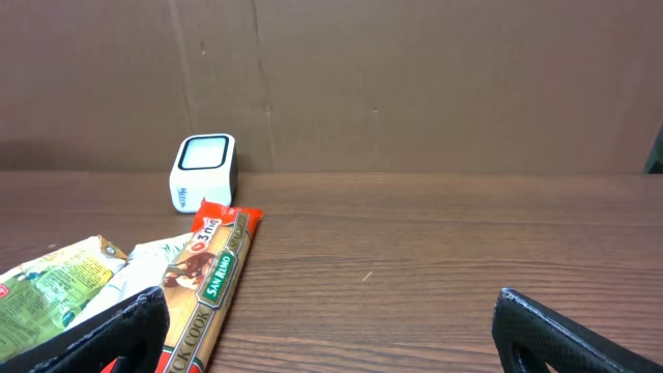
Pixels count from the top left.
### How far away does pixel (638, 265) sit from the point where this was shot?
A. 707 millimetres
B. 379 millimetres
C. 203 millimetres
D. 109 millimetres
B.

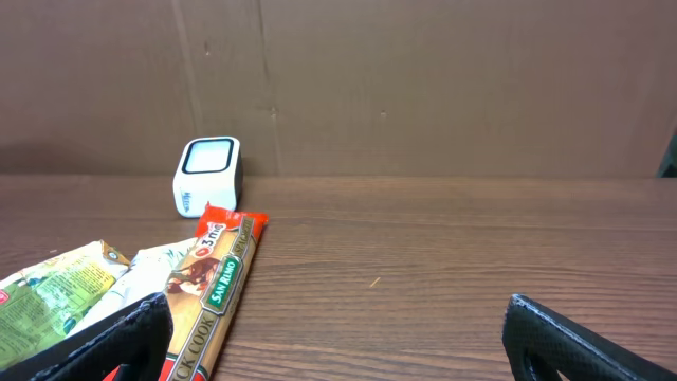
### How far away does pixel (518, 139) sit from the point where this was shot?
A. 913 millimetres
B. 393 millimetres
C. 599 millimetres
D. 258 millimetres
C.

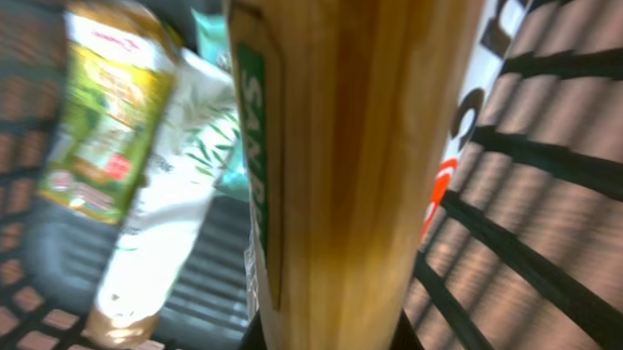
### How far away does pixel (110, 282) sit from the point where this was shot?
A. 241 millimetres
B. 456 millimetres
A.

